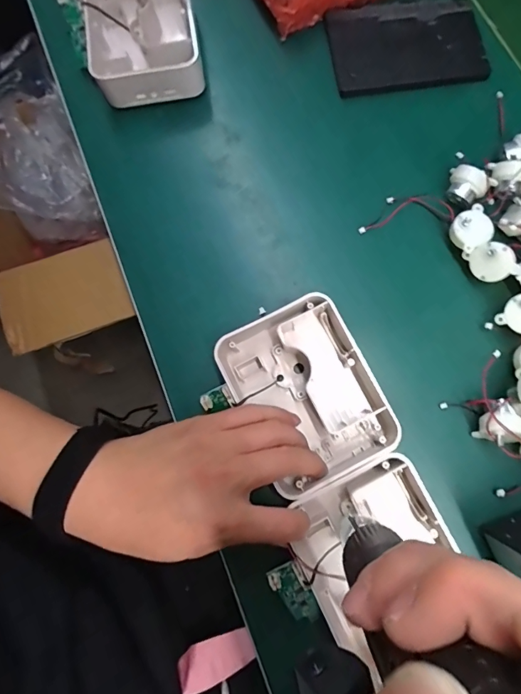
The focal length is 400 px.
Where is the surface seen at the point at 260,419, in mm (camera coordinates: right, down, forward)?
(1, 49, 282)

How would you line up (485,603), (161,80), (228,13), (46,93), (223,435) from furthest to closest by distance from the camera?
1. (46,93)
2. (228,13)
3. (161,80)
4. (223,435)
5. (485,603)

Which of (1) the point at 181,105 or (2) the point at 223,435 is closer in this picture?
(2) the point at 223,435

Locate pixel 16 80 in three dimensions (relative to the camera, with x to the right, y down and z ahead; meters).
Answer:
(-0.459, -0.503, 0.755)

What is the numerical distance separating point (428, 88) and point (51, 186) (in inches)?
28.50

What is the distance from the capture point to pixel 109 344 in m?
0.863

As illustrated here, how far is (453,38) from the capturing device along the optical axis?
1.194 feet

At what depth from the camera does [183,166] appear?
38.6 cm

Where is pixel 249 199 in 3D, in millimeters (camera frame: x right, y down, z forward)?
(-10, -136, 365)

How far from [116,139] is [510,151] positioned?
15.09 inches

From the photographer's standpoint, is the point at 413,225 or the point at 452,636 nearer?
the point at 452,636

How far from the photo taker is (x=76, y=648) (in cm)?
31.8

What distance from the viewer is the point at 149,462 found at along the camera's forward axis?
0.255 meters

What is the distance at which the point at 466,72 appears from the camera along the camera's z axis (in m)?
0.361

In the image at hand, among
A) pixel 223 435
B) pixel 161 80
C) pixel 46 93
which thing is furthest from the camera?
pixel 46 93

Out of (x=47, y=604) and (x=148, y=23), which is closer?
(x=47, y=604)

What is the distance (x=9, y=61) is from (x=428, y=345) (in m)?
0.852

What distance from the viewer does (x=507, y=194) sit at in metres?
0.331

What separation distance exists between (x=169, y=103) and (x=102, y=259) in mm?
421

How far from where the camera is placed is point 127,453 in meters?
0.265

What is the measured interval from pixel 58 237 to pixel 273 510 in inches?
34.34

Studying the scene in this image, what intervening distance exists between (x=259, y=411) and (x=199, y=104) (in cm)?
31.1

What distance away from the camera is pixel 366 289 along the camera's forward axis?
357 millimetres
